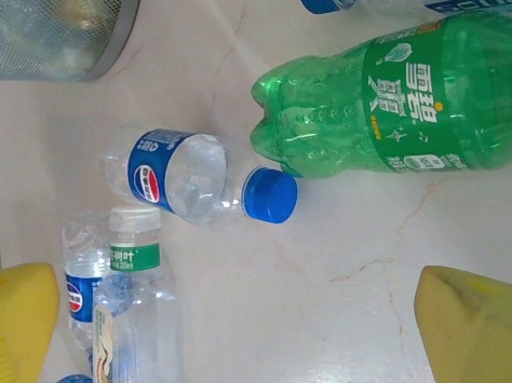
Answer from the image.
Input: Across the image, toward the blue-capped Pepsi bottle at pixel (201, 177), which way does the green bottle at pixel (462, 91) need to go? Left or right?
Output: Left.
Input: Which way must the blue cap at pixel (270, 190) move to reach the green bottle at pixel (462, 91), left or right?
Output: Right.
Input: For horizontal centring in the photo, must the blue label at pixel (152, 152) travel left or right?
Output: Right.
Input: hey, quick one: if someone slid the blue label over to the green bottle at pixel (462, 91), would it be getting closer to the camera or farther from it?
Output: Closer.
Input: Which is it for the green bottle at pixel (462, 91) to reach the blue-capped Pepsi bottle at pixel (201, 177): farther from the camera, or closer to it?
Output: Farther.
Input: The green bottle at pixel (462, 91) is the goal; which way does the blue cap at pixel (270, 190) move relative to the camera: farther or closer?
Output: Closer.
